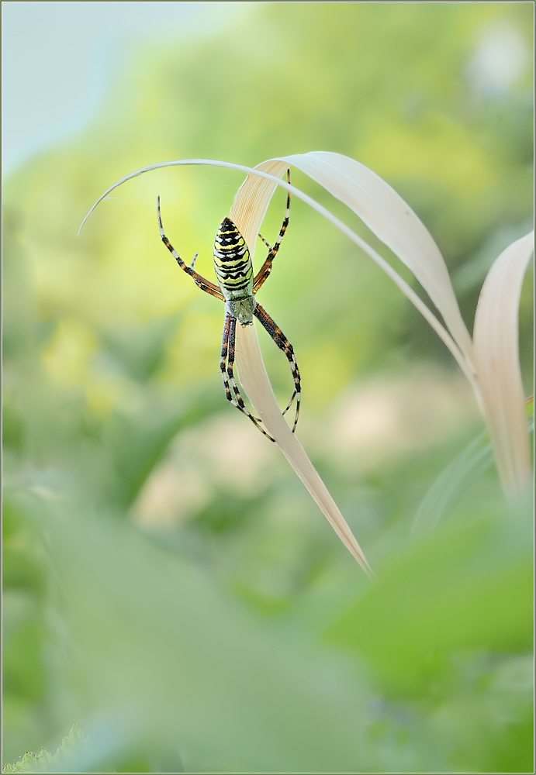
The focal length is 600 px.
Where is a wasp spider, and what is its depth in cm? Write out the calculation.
Location: (240, 300)
Opposite edges: (222, 221), (273, 439)
Apparent span = √((273 - 222)² + (439 - 221)²) = 224 px
Actual span ≈ 3.6 cm
Depth = focal length × actual span / apparent span = 600 × 3.6 / 224 = 9.6 cm
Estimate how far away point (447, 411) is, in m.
0.116
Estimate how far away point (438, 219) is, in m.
0.114
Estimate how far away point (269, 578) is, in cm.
11.0
